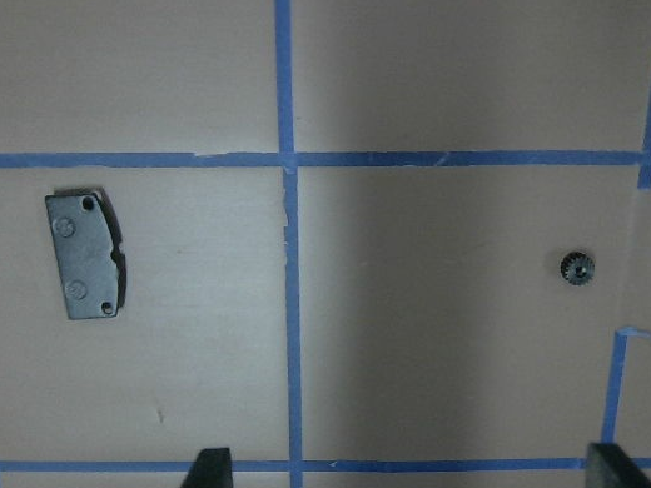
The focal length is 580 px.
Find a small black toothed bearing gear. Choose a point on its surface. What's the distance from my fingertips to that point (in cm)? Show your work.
Where the fingertips would meet: at (405, 457), depth ≈ 16.0 cm
Small black toothed bearing gear: at (577, 268), depth ≈ 40.9 cm
Forward = object depth − fingertip depth = 40.9 − 16.0 = 24.9 cm
Right of the fingertips ≈ 14.1 cm
Down from the fingertips ≈ -4.4 cm
Total distance = √(forward² + right² + down²) = √(24.9² + 14.1² + (-4.4)²) = 29.0 cm
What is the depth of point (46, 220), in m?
0.40
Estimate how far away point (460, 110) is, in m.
0.38
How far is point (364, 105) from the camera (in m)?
0.38
